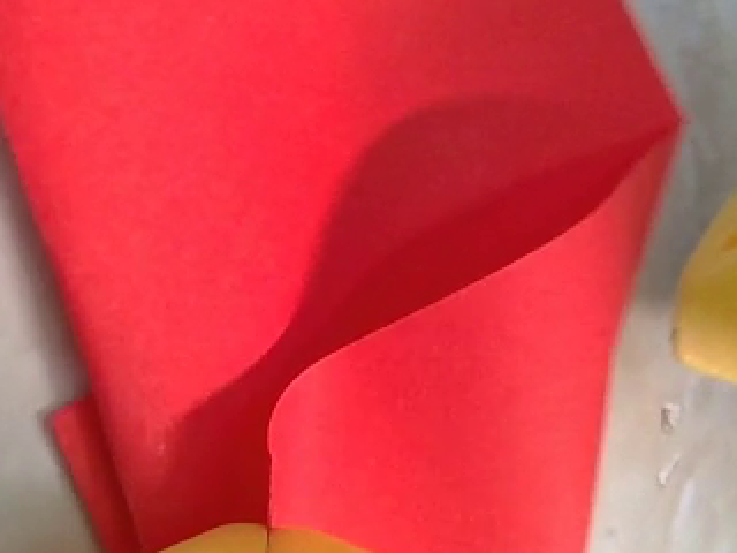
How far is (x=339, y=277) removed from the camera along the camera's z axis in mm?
116

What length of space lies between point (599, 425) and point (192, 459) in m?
0.091

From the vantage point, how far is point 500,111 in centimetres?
14.7

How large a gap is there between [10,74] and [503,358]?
0.087 metres

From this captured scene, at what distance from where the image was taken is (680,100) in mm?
200

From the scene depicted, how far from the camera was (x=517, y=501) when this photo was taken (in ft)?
0.471

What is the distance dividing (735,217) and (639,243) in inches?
1.28

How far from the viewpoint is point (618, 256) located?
0.569 ft

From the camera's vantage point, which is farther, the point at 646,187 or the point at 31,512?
the point at 646,187

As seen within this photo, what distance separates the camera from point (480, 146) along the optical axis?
14.2cm

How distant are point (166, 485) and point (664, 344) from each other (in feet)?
0.406

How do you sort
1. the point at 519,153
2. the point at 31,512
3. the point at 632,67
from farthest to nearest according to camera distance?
the point at 632,67 > the point at 519,153 > the point at 31,512

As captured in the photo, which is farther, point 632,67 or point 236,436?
point 632,67

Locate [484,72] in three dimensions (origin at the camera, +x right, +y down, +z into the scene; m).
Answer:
(0.018, -0.032, 0.145)

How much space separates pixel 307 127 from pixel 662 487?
0.367 feet

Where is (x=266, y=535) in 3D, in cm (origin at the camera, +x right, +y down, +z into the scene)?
(-1.0, 2.5, 8.8)

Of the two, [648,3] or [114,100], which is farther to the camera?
[648,3]

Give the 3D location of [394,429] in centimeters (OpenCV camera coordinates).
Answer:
(0.3, 2.0, 12.2)

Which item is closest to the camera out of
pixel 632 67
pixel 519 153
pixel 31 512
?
pixel 31 512

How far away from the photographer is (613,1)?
179 mm

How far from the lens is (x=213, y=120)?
0.102 metres

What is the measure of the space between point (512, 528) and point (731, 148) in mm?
121

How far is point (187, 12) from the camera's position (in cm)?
9.9
